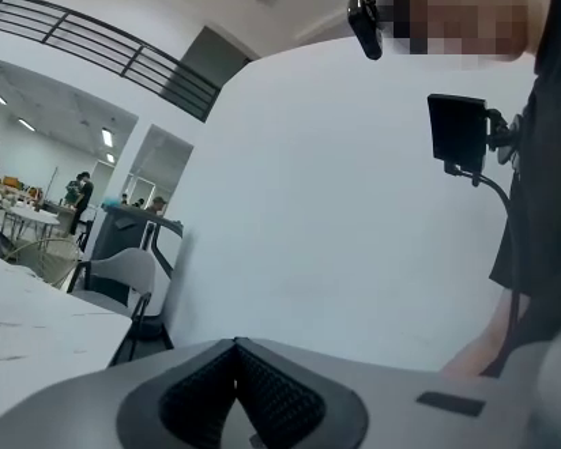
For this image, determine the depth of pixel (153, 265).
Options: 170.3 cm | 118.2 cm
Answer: 118.2 cm
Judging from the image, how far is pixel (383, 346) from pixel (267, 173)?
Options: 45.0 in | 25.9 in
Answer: 45.0 in
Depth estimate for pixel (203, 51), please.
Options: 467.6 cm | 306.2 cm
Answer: 306.2 cm
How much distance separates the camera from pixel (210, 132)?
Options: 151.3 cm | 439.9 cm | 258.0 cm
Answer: 258.0 cm
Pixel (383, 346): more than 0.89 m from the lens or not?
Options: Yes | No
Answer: No
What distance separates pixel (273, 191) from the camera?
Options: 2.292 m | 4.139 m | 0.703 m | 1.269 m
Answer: 1.269 m
